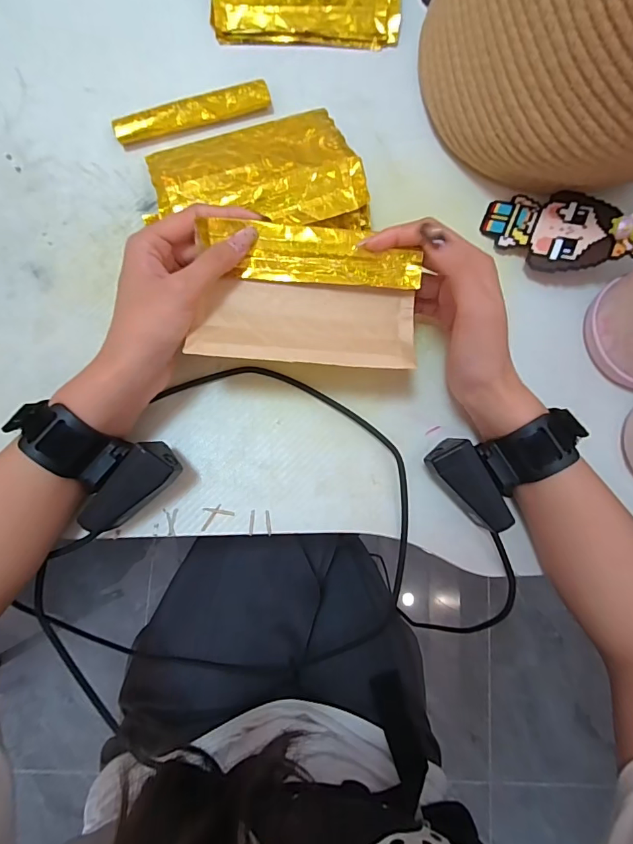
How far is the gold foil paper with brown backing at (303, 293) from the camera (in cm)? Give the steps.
Opposite edges: (196, 241), (422, 259)
Real span ~ 15.3 cm
Span in the image = sqrt((422 - 196)**2 + (259 - 241)**2) = 227 px
Focal length ~ 440 px
Distance from the camera = focal length * real span / span in the image = 440 * 15.3 / 227 = 29.7 cm
